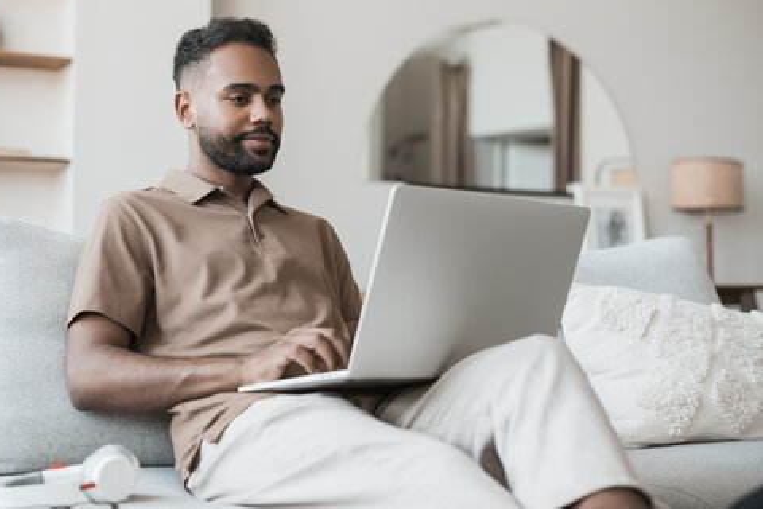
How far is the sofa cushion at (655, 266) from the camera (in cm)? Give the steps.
Endpoints: (573, 277), (719, 301)
Actual size ≈ 37.9 cm
Size in the image = sqrt((719 - 573)^2 + (301 - 277)^2) = 148 px
Focal length ≈ 950 px
Distance = focal length * actual size / size in the image = 950 * 37.9 / 148 = 243.3 cm
